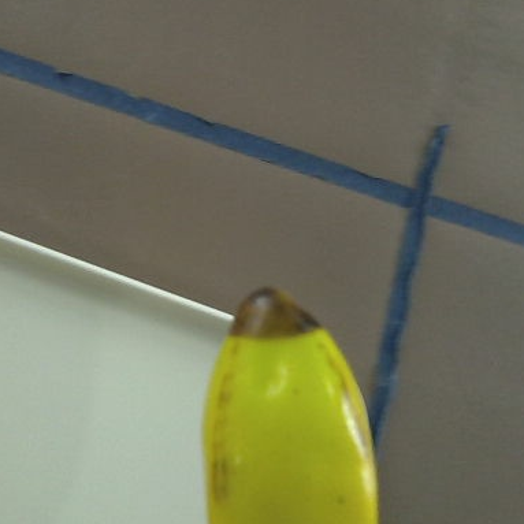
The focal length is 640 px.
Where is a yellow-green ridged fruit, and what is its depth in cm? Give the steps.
Position in the image: (286, 435)
Endpoints: (204, 424), (367, 424)
Apparent size = 367 − 204 = 163 px
Actual size ≈ 3.6 cm
Depth = focal length × actual size ÷ apparent size = 640 × 3.6 ÷ 163 = 14.1 cm
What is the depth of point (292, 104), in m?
0.28
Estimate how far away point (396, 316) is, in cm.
28.2
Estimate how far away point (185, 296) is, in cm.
26.6
